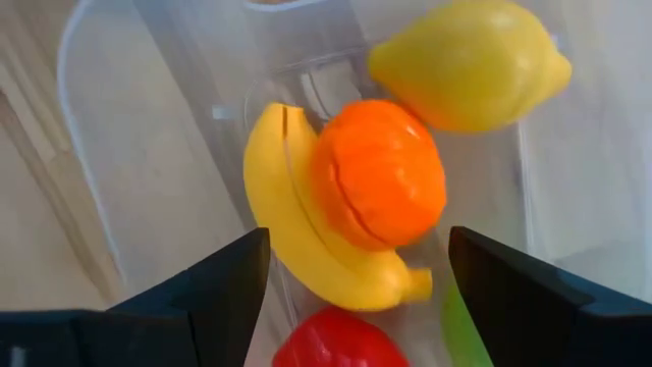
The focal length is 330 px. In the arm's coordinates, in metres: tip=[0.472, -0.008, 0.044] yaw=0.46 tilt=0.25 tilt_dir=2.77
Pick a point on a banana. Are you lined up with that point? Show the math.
Banana: pixel (363, 279)
Spot straight below the gripper: (364, 238)
Error right in the picture ≈ -0.001 m
Error up in the picture ≈ -0.020 m
Picture right, in the arm's axes = (cos(yaw), sin(yaw)) = (cos(0.46), sin(0.46)) = (0.896, 0.444)
Picture up, in the arm's axes = (-sin(yaw), cos(yaw)) = (-0.444, 0.896)
Move = error right × picture right + error up × picture up = -0.001 × (0.896, 0.444) + (-0.020) × (-0.444, 0.896) = (0.008, -0.018) m
New position = tip + move = (0.472, -0.008) + (0.008, -0.018) = (0.480, -0.026) m
Length of the move = √(0.008² + (-0.018)²) = 0.01970 m
Lined up (within 0.02 m)? 0.01970 < 0.02, so yes
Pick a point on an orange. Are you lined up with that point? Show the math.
Orange: pixel (377, 169)
Spot straight below the gripper: (364, 238)
Error right in the picture ≈ 0.004 m
Error up in the picture ≈ 0.024 m
Picture right, in the arm's axes = (cos(yaw), sin(yaw)) = (cos(0.46), sin(0.46)) = (0.896, 0.444)
Picture up, in the arm's axes = (-sin(yaw), cos(yaw)) = (-0.444, 0.896)
Move = error right × picture right + error up × picture up = 0.004 × (0.896, 0.444) + 0.024 × (-0.444, 0.896) = (-0.007, 0.023) m
New position = tip + move = (0.472, -0.008) + (-0.007, 0.023) = (0.465, 0.015) m
Length of the move = √((-0.007)² + 0.023²) = 0.024 m
Lined up (within 0.02 m)? 0.024 ≥ 0.02, so no
